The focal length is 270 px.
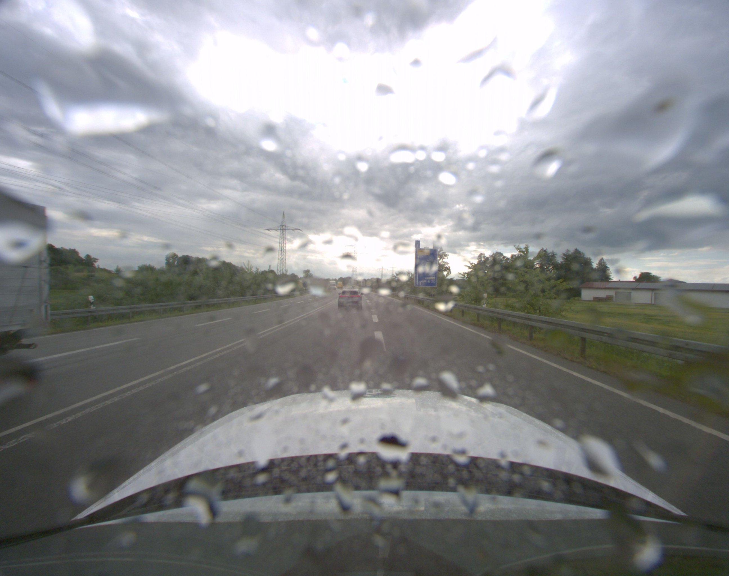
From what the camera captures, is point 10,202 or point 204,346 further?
point 204,346

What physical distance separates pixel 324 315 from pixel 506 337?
10205mm

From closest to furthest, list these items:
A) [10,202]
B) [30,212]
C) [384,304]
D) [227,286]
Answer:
[10,202], [30,212], [384,304], [227,286]

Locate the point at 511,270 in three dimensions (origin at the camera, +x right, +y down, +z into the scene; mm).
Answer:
(10113, -1151, 19481)

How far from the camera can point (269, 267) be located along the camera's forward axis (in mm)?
47228

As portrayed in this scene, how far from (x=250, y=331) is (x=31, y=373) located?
518cm

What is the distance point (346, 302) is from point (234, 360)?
12552mm

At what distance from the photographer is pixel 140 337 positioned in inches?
354

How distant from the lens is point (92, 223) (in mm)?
6605

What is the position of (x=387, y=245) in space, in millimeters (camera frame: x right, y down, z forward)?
(2186, -5000, 33431)

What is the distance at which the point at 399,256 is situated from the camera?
3338cm

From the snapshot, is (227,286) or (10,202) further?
(227,286)

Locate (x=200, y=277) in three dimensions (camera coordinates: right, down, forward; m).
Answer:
(-20.44, -1.11, 33.03)

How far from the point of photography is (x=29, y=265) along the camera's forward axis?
5.44 meters

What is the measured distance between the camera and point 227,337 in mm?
8930

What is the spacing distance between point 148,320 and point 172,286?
10.2 meters

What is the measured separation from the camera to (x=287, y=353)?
21.2 feet

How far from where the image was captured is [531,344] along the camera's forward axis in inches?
284

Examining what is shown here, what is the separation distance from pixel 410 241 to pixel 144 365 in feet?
98.4

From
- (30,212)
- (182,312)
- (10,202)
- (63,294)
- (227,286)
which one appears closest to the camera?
(10,202)

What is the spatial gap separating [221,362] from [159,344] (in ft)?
11.9

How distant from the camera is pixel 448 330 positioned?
9.80 metres
